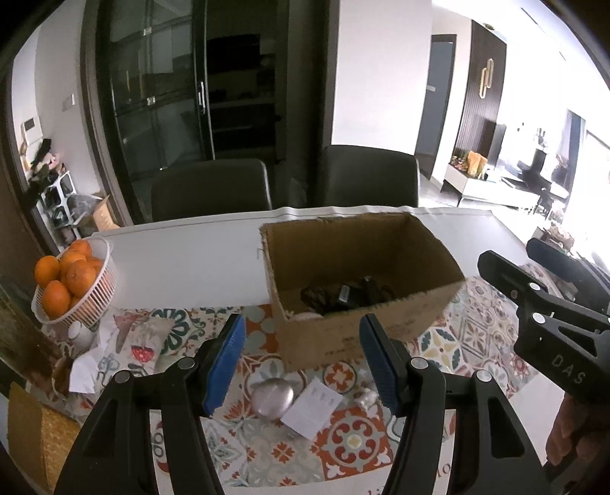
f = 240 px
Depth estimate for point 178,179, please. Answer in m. 0.577 meters from the camera.
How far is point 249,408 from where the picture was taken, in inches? 10.3 inches, roughly.
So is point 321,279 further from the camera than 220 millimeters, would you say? yes
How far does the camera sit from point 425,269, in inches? About 12.6 inches.
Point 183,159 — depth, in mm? About 1288 millimeters from the camera.
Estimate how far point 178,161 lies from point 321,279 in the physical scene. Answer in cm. Estimated: 140.2 centimeters.
